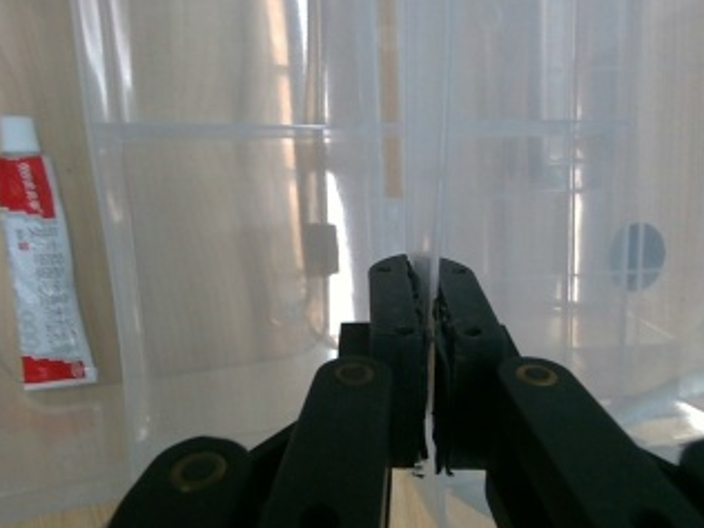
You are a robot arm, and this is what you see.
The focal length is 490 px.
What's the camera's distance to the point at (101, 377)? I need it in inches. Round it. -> Looks like 9 inches.
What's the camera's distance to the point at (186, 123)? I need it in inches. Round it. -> Looks like 8 inches.
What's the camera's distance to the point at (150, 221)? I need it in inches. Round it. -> Looks like 9 inches.
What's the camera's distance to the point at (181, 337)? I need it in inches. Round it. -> Looks like 9 inches.
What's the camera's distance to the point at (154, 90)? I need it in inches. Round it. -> Looks like 8 inches.
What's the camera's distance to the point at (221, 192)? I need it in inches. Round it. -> Looks like 9 inches.
